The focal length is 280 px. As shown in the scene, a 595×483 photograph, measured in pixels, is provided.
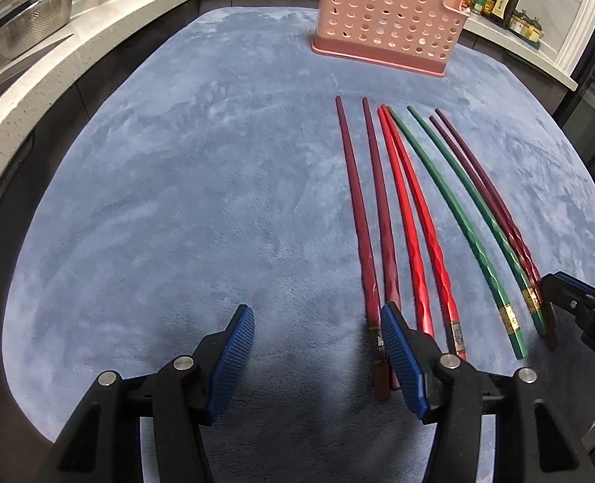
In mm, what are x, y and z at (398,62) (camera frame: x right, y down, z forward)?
(126, -228, 285)

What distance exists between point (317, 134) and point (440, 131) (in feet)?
0.406

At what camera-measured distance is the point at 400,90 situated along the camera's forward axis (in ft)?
0.841

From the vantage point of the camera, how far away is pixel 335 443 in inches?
4.29

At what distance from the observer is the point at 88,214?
6.31 inches

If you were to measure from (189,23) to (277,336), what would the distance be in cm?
73.8

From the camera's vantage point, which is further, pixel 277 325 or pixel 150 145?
pixel 150 145

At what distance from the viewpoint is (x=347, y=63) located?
277mm

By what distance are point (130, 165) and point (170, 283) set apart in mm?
108

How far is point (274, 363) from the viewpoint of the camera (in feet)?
0.420

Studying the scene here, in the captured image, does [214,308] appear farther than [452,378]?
Yes

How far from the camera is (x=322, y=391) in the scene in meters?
0.122

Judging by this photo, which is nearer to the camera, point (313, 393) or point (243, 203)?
point (313, 393)

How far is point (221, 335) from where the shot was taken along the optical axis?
9.6 cm

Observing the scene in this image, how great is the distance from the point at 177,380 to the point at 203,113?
0.700 ft

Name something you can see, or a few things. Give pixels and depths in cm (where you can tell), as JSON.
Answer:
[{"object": "pink perforated utensil holder", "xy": [387, 24], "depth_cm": 23.8}, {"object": "blue mat", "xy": [180, 195], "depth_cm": 17.1}, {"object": "steel bowl", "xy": [35, 28]}, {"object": "white counter", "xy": [44, 55]}]

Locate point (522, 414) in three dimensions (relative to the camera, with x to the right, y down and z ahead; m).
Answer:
(0.058, 0.047, 0.044)

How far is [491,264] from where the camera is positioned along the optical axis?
0.155 meters
